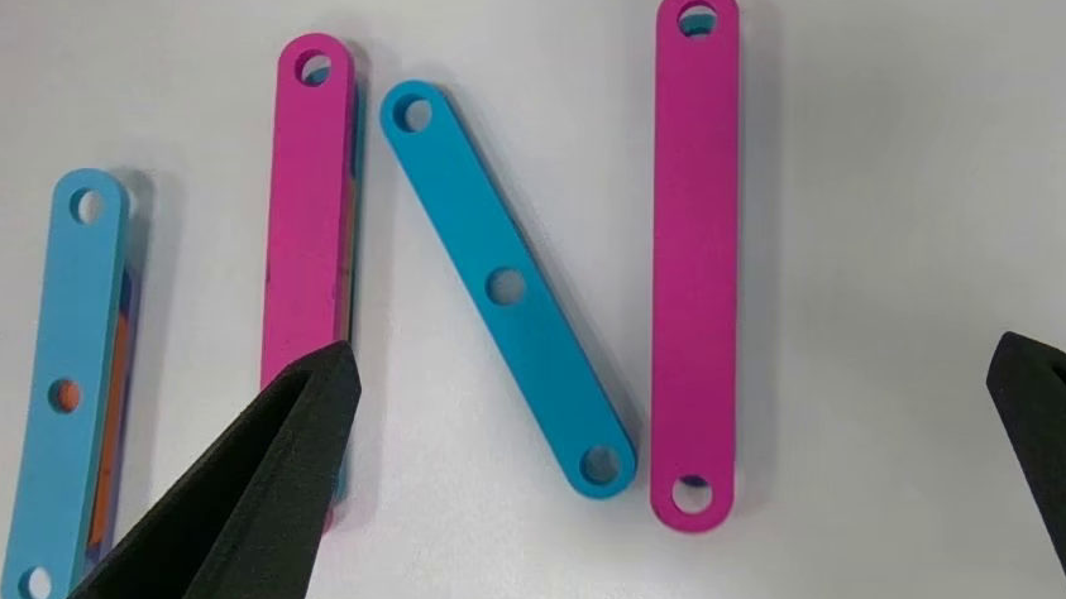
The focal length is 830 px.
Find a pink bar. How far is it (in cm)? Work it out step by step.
Pixel: (697, 60)
Edges: (655, 256), (738, 257)
Apparent span = sqrt((738 - 655)**2 + (257 - 256)**2) = 83 px
Physical span ~ 1.9 cm
Depth = focal length * physical span / apparent span = 830 * 1.9 / 83 = 19.0 cm
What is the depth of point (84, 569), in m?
0.216
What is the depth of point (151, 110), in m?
0.224
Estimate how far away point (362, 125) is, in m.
0.216
